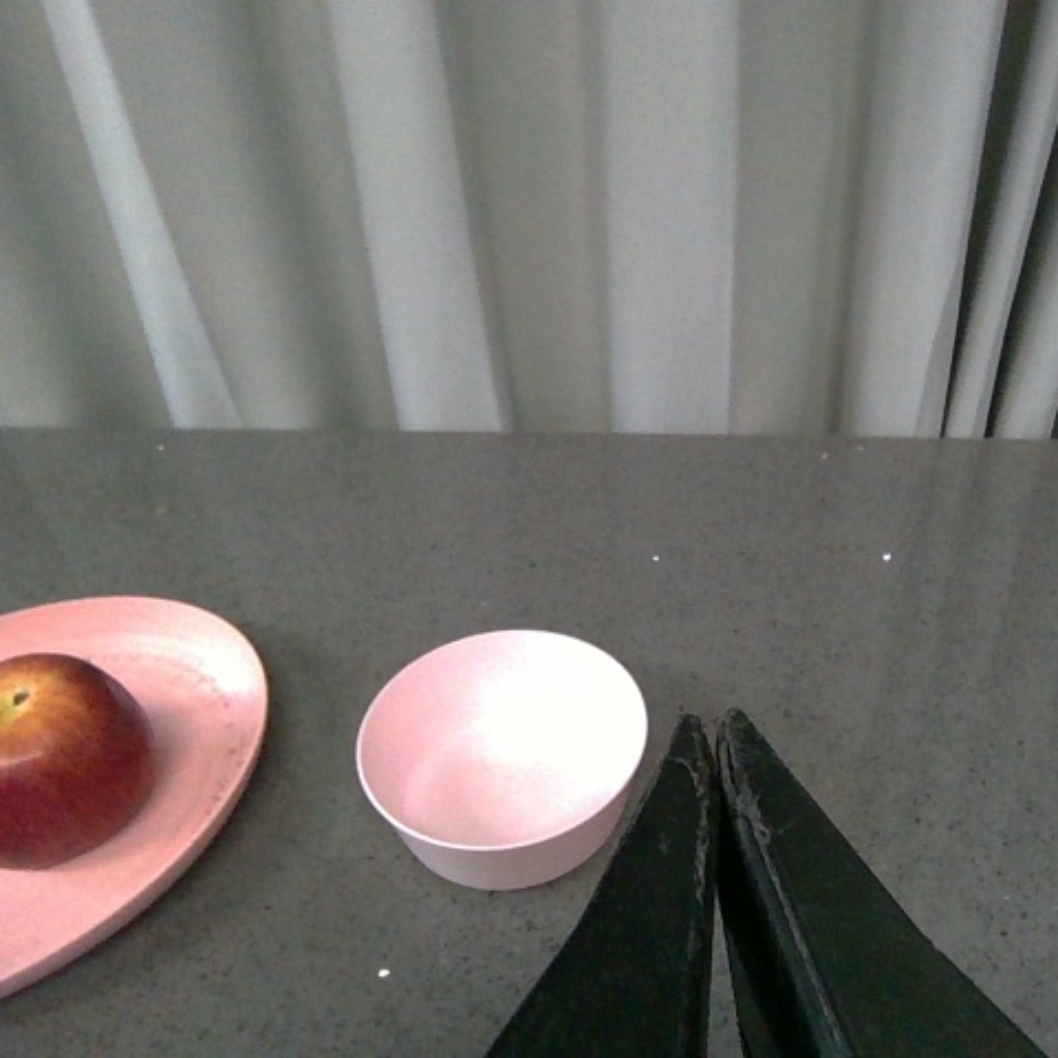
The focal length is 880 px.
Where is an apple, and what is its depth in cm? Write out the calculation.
Pixel: (38, 759)
Edge pixels: (45, 655), (45, 867)
Size in pixels = 867 − 655 = 212 px
Actual size ≈ 8.5 cm
Distance from the camera = focal length × actual size / size in pixels = 880 × 8.5 / 212 = 35.3 cm
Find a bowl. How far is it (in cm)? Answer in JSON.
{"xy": [503, 754], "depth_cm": 41.3}
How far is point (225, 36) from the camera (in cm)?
57.0
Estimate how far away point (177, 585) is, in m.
0.535
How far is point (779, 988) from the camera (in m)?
0.072
